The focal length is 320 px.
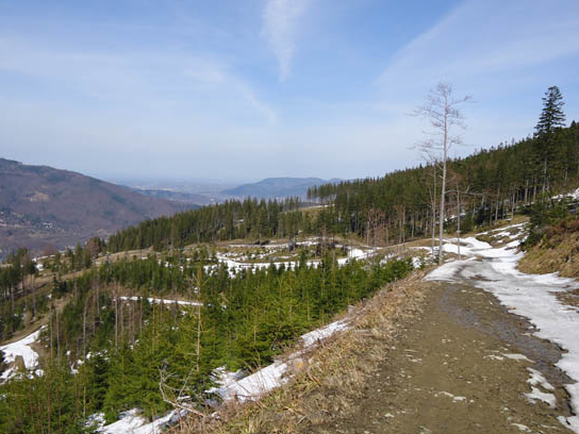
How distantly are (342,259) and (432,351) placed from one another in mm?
71150

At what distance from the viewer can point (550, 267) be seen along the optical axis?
16339 millimetres

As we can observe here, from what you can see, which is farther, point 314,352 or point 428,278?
point 428,278

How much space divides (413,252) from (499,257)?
18.1m

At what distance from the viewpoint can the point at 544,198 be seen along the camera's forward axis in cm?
3566

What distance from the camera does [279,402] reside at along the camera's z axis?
4.35 meters

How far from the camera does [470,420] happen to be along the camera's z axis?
3785 mm

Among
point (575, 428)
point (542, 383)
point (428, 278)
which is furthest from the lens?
point (428, 278)

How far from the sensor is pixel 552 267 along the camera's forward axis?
53.0 feet

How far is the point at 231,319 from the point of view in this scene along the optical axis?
2868cm

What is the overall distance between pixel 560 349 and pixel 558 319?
2.44 metres

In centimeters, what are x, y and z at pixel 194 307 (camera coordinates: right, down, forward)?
(-413, 401, 1417)

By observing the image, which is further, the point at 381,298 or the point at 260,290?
the point at 260,290

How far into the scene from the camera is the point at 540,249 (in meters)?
21.8

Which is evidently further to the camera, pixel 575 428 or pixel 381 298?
pixel 381 298

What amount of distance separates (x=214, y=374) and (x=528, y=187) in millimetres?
89316

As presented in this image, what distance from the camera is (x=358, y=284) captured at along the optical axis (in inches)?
1005

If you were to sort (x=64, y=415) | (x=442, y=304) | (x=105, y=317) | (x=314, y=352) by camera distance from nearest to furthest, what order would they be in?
1. (x=314, y=352)
2. (x=442, y=304)
3. (x=64, y=415)
4. (x=105, y=317)

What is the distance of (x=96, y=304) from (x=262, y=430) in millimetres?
90212

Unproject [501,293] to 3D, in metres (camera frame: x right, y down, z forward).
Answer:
(8.06, 2.91, 11.74)

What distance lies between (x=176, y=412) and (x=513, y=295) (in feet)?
39.9

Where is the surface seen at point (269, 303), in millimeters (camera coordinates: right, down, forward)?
(-1081, 4984, 18258)

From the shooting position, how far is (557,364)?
212 inches
